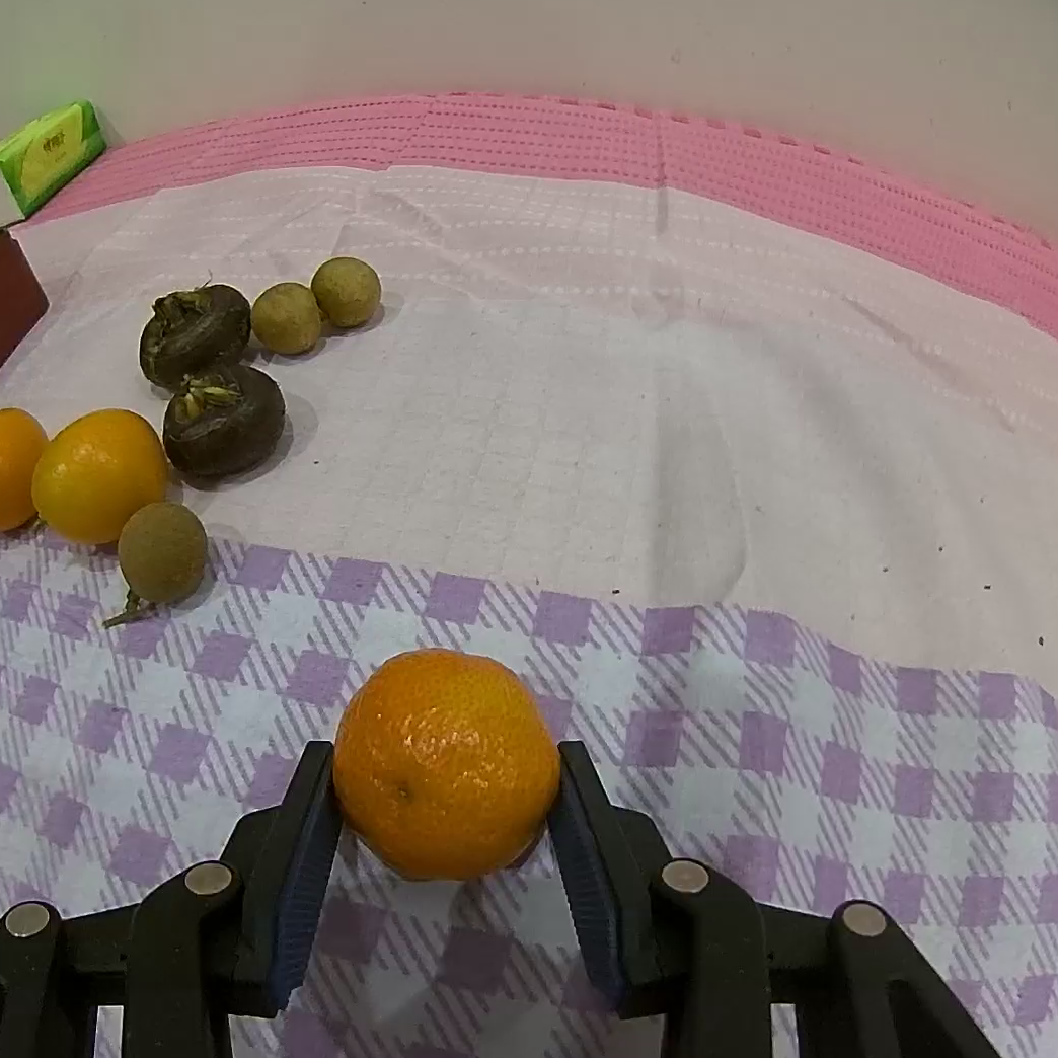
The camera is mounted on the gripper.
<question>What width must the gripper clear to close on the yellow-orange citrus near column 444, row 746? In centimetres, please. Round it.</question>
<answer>4</answer>
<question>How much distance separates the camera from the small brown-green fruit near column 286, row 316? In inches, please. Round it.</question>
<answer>7</answer>
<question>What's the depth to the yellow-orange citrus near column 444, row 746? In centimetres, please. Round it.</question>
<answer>10</answer>
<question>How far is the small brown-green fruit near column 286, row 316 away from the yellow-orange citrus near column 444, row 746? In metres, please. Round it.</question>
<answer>0.15</answer>
